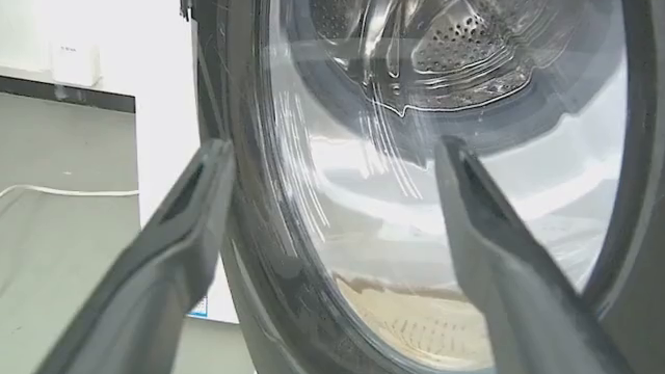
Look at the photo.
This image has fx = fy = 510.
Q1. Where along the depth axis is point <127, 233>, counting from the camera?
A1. 32.6 inches

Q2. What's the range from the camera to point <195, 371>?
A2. 25.6 inches

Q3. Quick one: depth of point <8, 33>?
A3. 41.7 inches

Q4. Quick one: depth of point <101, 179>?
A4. 36.9 inches

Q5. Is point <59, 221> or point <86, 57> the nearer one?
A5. Point <59, 221>

